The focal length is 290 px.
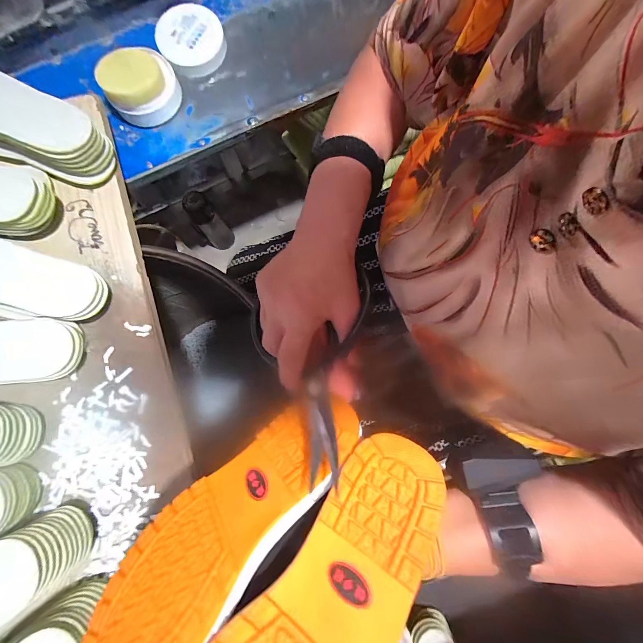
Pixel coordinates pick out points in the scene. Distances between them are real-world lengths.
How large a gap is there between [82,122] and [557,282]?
516 mm

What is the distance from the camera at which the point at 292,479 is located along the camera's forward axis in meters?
0.220

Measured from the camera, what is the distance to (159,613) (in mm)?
185

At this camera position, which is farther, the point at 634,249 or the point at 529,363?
the point at 529,363

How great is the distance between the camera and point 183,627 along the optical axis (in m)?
0.176

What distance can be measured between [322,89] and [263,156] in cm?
56.2

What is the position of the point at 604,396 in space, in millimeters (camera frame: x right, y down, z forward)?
(149, 40, 154)

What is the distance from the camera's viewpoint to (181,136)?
451mm

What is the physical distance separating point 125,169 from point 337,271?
42.9cm

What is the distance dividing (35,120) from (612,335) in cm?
58.5

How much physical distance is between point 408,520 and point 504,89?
0.839ft

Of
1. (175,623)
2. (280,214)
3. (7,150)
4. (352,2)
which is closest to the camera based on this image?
(175,623)

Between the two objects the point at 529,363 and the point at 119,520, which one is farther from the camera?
the point at 119,520

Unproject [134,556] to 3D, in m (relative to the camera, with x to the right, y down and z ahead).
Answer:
(-0.141, 0.177, 0.220)

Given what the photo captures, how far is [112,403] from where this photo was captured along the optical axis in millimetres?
349

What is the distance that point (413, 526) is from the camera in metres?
0.190

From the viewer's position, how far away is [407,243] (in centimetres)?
23.3

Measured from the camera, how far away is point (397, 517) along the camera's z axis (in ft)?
0.637

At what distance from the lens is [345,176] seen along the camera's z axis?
0.250 metres

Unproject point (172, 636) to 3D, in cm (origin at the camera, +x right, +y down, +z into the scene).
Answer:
(-8.9, 18.8, 17.4)

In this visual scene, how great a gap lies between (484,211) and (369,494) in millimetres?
201

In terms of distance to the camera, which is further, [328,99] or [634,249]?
[328,99]

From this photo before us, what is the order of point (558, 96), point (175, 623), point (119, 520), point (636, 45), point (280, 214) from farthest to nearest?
point (280, 214) > point (119, 520) > point (175, 623) > point (558, 96) > point (636, 45)
